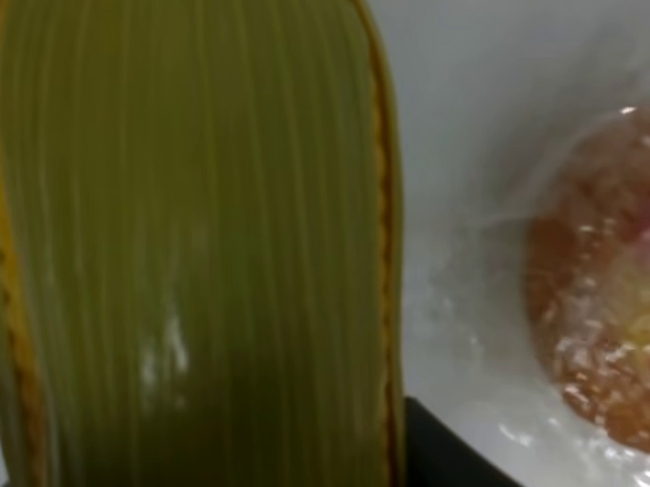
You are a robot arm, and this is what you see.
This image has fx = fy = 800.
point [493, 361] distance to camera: 7 in.
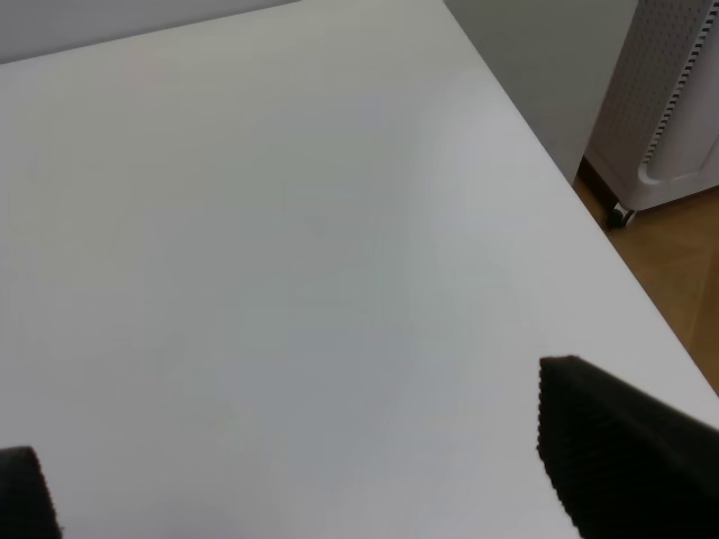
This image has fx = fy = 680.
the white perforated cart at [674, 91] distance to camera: 40 in.
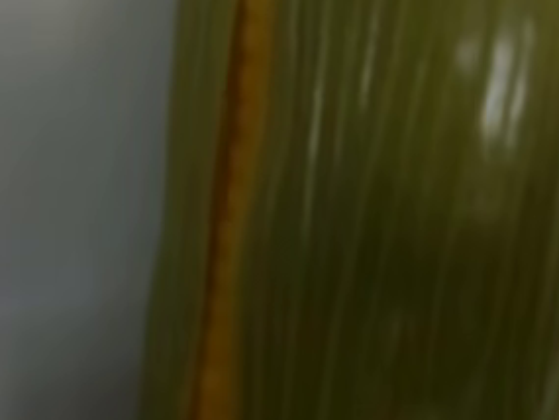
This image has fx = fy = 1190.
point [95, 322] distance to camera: 6 in.
